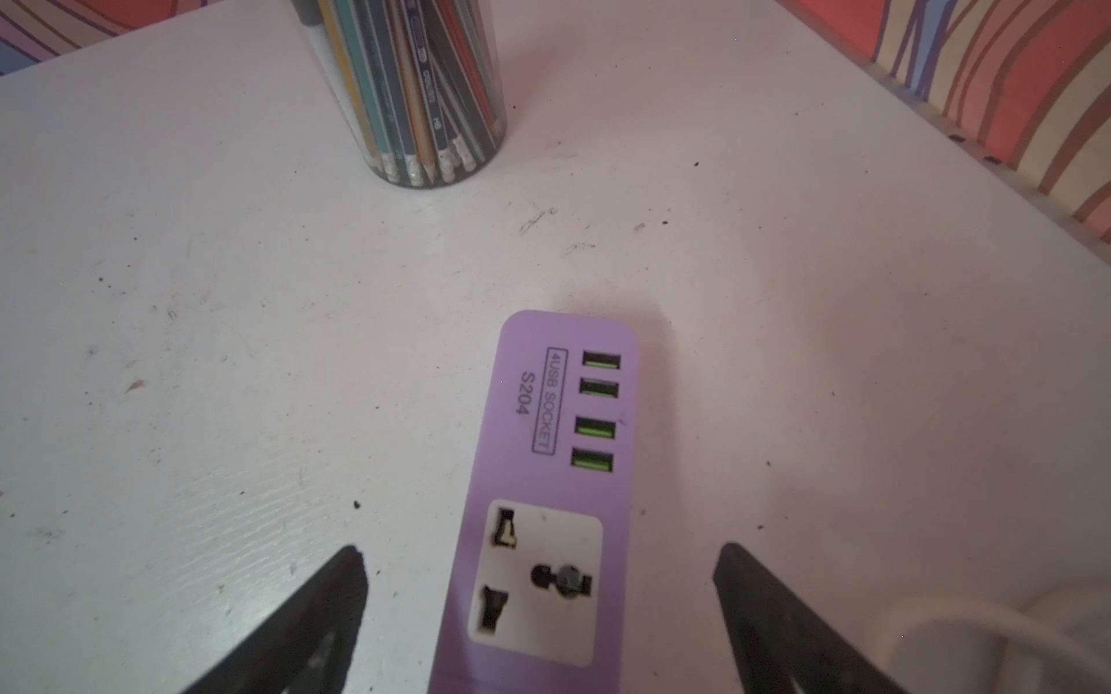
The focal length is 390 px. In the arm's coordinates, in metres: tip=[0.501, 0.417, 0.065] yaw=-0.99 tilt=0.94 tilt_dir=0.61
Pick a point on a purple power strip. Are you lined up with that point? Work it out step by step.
Purple power strip: at (553, 480)
Spot straight below the gripper: (540, 567)
Offset right in the image ≈ 0.003 m
Offset up in the image ≈ 0.022 m
Image right, in the arm's axes = (cos(yaw), sin(yaw)) = (cos(-0.99), sin(-0.99)) = (0.549, -0.836)
Image up, in the arm's axes = (-sin(yaw), cos(yaw)) = (0.836, 0.549)
Move = offset right × image right + offset up × image up = 0.003 × (0.549, -0.836) + 0.022 × (0.836, 0.549) = (0.020, 0.010) m
New position = tip + move = (0.501, 0.417) + (0.020, 0.010) = (0.521, 0.427) m
Distance to move = √(0.020² + 0.010²) = 0.022 m
Lined up (within 0.02 m)? 0.022 ≥ 0.02, so no
